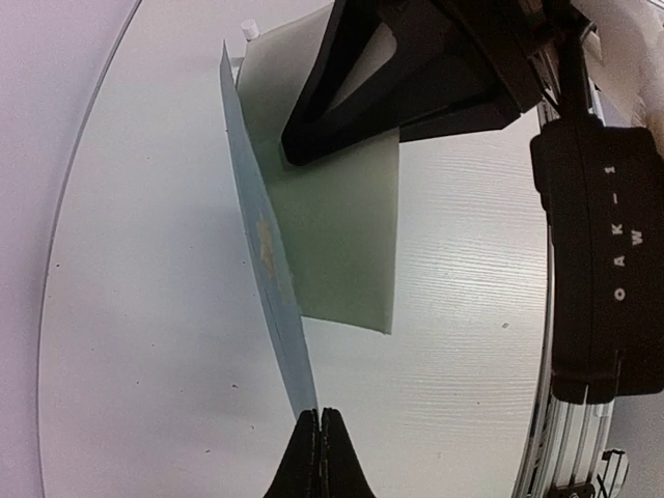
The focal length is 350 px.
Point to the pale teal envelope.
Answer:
[265, 239]

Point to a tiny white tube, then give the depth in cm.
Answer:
(247, 26), 38.5 cm

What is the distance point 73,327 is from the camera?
41.9 cm

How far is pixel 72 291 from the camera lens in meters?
0.43

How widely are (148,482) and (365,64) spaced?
53.1cm

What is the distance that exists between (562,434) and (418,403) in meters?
0.20

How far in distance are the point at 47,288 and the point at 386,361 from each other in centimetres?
51.2

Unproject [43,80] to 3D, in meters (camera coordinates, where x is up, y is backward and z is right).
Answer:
(0.255, -0.391, -0.438)

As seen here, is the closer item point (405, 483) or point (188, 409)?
point (405, 483)

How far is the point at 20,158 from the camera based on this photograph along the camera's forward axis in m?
0.38

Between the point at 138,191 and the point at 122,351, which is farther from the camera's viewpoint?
the point at 138,191

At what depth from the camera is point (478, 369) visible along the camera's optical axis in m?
0.36

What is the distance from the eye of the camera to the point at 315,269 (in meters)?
0.12

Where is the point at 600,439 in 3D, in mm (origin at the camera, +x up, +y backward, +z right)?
(-252, -305, 357)

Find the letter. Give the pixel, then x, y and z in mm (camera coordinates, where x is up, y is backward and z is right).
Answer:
(348, 239), at (1, -110, 8)

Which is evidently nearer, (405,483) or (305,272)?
(305,272)

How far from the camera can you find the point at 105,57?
20.33 inches

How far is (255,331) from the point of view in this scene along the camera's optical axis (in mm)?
392

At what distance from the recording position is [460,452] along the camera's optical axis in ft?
1.12

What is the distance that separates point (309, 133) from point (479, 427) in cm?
38.8
